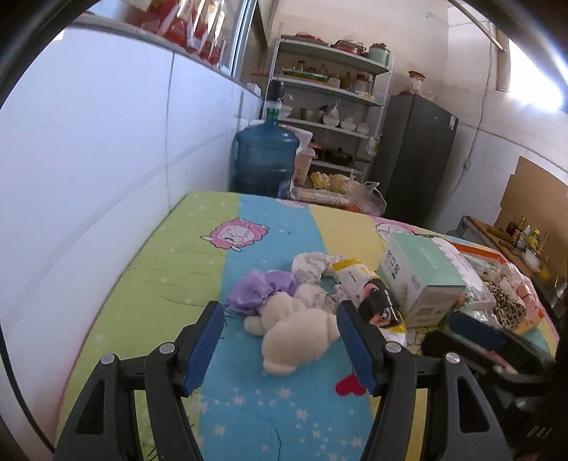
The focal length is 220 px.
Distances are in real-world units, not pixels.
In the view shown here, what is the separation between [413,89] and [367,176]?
43.39 inches

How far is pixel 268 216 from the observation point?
13.59 inches

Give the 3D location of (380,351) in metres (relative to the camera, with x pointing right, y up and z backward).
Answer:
(0.038, -0.040, -0.072)

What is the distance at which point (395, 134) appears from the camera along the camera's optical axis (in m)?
1.56

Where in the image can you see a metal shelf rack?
(330,103)

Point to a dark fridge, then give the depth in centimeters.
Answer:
(415,156), 150.9 centimeters

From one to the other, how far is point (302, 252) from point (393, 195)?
5.983ft

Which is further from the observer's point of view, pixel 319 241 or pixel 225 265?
pixel 319 241

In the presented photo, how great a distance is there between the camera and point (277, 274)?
7.65 inches

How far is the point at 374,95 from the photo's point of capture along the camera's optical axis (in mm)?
1588

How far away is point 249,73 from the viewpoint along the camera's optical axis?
138.0 cm

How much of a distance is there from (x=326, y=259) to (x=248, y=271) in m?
0.09

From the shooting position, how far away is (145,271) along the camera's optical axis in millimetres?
209

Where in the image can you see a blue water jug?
(267, 156)

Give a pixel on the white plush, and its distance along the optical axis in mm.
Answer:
(302, 330), 146 mm

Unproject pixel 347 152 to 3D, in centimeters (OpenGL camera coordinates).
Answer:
(65.2, 94.7, -195.0)

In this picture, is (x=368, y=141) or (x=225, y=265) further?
(x=368, y=141)

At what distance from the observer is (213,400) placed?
0.12 metres

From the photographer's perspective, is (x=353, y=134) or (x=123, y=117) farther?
(x=353, y=134)

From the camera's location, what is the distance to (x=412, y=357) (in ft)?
0.21

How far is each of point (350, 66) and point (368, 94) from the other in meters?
0.38
